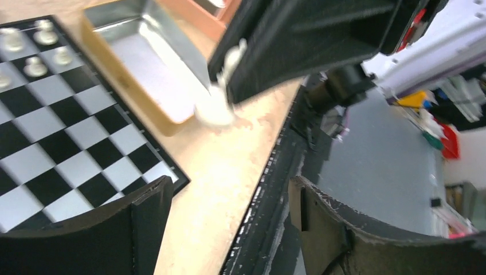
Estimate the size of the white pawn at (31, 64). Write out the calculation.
Actual size ≈ 2.4 cm
Opposite edges: (27, 59), (40, 75)
Size in the image = √((40 - 27)² + (75 - 59)²) = 21 px
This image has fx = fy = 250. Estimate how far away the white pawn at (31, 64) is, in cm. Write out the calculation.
Depth = focal length × actual size / size in the image = 250 × 2.4 / 21 = 28.6 cm
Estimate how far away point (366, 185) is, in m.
0.556
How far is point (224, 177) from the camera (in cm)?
38.7
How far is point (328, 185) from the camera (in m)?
0.492
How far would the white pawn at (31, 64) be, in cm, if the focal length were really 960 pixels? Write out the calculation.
Depth = focal length × actual size / size in the image = 960 × 2.4 / 21 = 109.7 cm
